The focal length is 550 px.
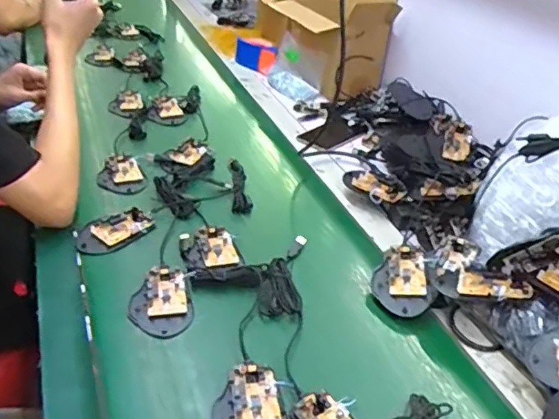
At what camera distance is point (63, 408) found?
1.769 feet

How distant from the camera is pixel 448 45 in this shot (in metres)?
1.137

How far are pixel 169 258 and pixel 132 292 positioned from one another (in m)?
0.074

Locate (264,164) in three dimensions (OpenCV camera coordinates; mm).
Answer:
(-25, -78, 942)

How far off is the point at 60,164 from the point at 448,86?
0.805m

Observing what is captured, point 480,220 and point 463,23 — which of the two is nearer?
point 480,220

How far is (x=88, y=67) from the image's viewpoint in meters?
1.278

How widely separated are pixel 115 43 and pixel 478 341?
1134mm

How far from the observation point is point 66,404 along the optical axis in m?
0.544

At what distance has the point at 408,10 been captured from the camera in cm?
113.6

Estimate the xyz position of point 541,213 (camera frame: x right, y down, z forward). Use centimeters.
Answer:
(31.9, 0.5, 67.1)

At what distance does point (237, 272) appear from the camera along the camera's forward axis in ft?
2.273

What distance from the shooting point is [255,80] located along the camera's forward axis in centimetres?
127.0

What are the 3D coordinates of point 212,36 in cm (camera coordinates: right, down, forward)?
(-18.5, -47.7, 152.3)

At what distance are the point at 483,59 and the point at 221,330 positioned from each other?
0.811 meters

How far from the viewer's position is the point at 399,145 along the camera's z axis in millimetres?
1008

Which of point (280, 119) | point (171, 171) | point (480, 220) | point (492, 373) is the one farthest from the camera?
point (280, 119)

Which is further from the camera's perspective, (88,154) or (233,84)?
(233,84)

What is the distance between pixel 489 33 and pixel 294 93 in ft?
1.343

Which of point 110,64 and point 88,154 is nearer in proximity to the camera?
point 88,154

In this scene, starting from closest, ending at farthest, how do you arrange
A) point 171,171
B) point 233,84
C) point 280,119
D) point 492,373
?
1. point 492,373
2. point 171,171
3. point 280,119
4. point 233,84

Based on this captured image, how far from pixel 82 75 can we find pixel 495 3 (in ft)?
2.862

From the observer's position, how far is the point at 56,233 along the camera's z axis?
30.22 inches
